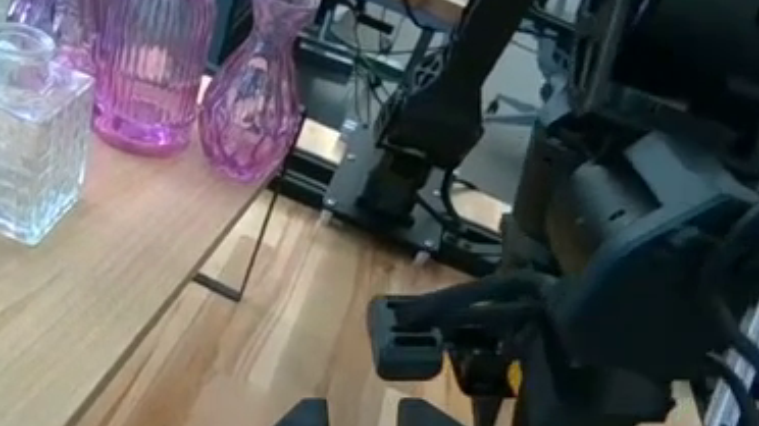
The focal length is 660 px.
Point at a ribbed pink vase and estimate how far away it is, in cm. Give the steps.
Position in the image: (154, 41)
Edge pixels: (101, 35), (206, 55)
Size in pixels = √((206 - 101)² + (55 - 35)²) = 107 px
Real size ≈ 5.8 cm
Distance = focal length × real size / size in pixels = 660 × 5.8 / 107 = 35.8 cm
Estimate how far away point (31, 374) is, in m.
0.27
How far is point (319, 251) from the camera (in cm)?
63.9
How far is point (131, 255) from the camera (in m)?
0.34
